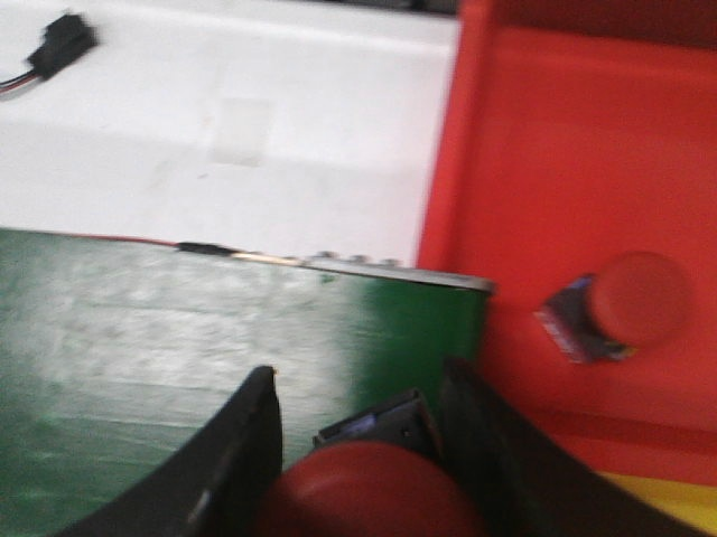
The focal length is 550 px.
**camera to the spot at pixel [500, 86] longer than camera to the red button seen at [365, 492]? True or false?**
True

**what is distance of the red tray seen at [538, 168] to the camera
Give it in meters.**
0.308 m

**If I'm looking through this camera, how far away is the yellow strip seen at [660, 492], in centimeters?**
25.3 cm

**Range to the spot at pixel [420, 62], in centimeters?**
32.7 cm

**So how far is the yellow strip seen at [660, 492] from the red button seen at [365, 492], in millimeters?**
230 mm

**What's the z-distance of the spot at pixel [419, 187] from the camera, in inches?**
12.1 in

